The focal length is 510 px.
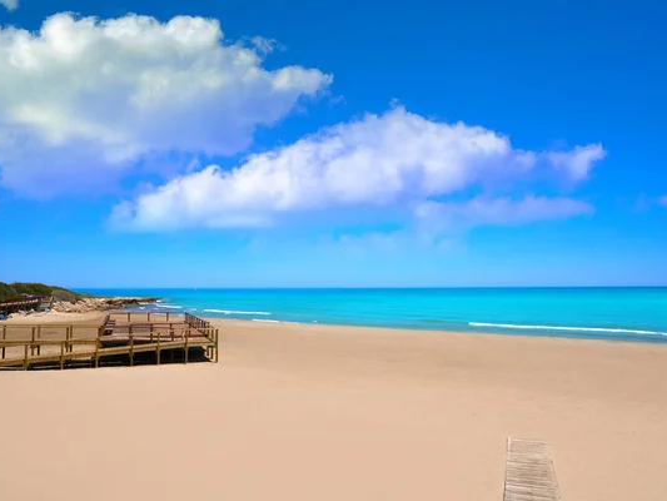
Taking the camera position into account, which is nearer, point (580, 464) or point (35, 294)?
point (580, 464)

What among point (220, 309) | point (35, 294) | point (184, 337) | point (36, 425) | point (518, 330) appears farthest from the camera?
point (220, 309)

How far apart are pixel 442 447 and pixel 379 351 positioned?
17273 millimetres

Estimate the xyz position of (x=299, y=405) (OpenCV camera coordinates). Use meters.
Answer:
(-0.94, 4.31, 14.16)

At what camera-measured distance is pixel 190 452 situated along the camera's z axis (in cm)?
1007

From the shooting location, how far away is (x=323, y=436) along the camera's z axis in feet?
37.2

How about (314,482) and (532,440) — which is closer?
(314,482)

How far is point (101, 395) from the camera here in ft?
47.9

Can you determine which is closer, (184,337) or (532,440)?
(532,440)

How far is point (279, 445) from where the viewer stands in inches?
420

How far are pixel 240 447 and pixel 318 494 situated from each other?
2548mm

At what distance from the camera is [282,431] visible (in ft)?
38.1

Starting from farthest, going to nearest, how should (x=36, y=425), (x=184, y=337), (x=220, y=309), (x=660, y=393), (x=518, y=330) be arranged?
(x=220, y=309) > (x=518, y=330) > (x=184, y=337) > (x=660, y=393) > (x=36, y=425)

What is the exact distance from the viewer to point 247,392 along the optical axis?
15.6 metres

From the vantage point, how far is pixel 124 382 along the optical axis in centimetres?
1666

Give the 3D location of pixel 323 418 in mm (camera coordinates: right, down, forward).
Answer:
(-248, 4237, 12785)

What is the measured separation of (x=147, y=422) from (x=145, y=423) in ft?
0.34

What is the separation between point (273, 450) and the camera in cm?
1035

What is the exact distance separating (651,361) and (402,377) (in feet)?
46.1

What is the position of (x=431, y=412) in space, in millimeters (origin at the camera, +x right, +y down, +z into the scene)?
(2640, 4384, 13691)

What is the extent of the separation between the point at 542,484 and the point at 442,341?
2491cm

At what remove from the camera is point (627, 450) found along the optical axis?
1103 cm

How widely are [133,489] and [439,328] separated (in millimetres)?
38653
